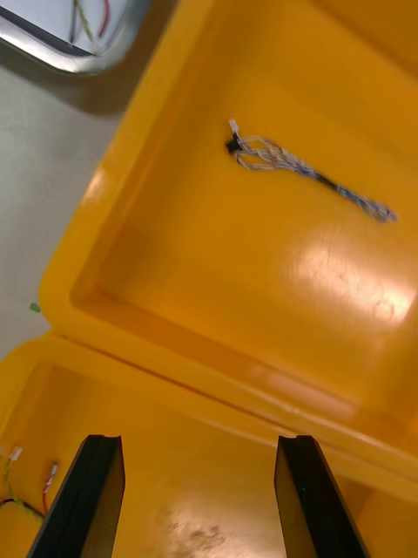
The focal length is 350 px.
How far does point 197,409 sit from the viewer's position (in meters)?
0.202

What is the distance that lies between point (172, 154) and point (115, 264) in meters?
0.090

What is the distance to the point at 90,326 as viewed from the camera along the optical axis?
7.36 inches

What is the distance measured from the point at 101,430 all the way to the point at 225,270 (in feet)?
0.500

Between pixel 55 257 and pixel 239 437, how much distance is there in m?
0.202

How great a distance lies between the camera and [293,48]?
25.6 centimetres

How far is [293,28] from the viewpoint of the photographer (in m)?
0.255

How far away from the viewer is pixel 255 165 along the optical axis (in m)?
0.258

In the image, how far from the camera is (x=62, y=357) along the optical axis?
186 mm

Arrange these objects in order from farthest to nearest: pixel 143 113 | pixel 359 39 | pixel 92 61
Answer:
1. pixel 359 39
2. pixel 92 61
3. pixel 143 113

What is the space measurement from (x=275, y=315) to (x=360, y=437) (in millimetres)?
102

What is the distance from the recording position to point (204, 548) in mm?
282

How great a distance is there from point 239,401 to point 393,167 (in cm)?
22.4

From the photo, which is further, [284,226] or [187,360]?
[284,226]

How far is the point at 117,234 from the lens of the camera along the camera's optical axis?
0.246 meters

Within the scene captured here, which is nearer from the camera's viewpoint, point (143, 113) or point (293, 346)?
point (143, 113)

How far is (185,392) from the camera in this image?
0.200 metres

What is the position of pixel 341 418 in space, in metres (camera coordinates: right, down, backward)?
(0.101, 0.101, -0.246)

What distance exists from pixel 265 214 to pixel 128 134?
0.406 ft

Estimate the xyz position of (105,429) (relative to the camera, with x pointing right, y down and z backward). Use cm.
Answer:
(-7.2, 11.4, -25.8)

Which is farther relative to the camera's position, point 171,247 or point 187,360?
point 171,247

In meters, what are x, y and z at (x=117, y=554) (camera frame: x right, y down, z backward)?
(-0.066, 0.218, -0.268)

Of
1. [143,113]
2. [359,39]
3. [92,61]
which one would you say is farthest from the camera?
[359,39]
